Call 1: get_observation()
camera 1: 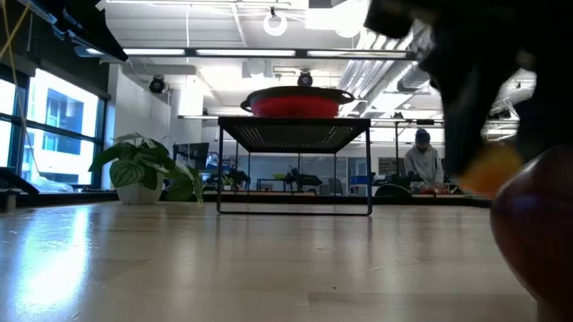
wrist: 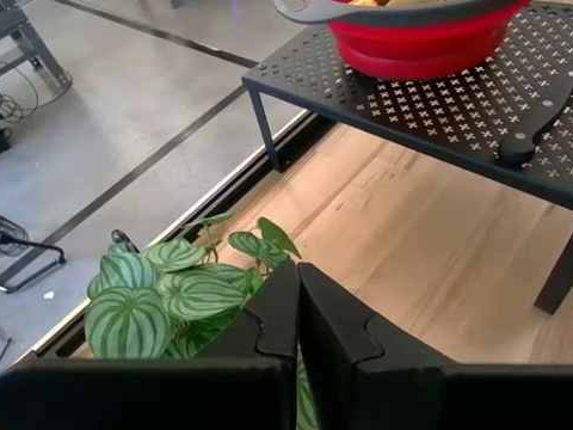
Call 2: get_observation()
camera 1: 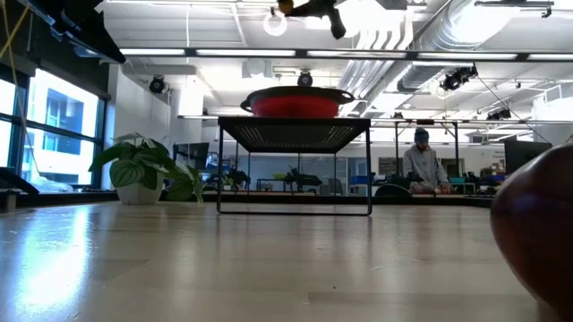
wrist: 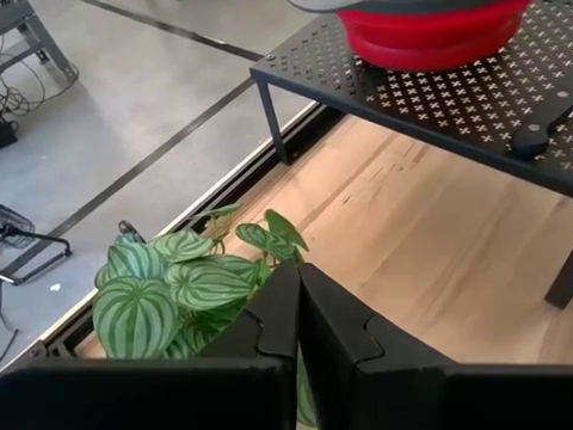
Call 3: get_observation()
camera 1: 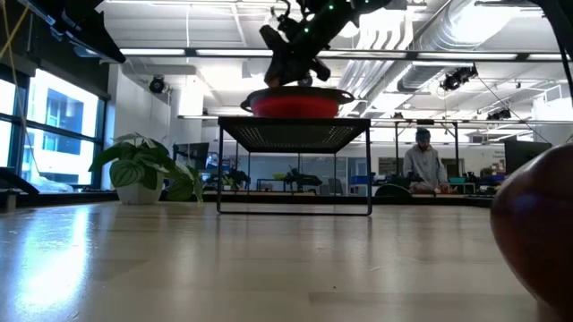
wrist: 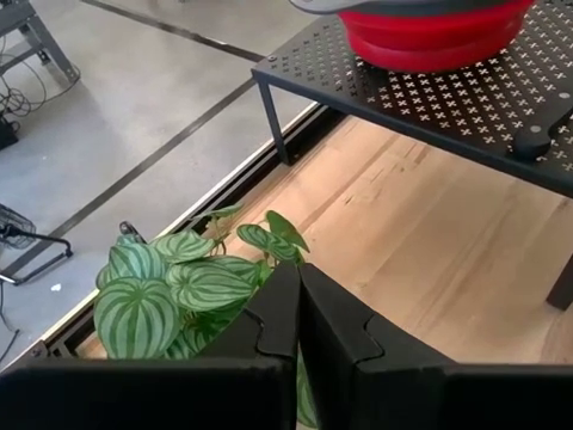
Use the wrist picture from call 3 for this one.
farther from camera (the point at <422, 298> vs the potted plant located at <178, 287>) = the point at <422, 298>
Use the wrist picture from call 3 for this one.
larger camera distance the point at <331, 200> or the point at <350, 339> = the point at <331, 200>
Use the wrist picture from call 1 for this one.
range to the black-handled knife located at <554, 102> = 11 inches
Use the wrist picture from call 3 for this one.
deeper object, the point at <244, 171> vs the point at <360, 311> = the point at <244, 171>
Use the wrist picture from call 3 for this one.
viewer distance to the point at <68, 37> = 126 inches
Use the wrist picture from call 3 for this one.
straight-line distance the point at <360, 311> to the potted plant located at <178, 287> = 7 inches
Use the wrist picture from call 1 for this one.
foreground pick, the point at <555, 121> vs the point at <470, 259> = the point at <555, 121>
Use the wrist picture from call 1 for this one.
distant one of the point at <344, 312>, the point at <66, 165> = the point at <66, 165>
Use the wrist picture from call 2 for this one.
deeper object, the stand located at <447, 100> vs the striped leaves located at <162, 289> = the stand
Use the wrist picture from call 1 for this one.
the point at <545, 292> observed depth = 12 inches
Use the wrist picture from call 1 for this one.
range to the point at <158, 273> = 10 inches
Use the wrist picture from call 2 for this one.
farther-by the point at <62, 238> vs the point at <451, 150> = 56 inches
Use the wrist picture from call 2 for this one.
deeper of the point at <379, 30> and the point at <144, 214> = the point at <144, 214>
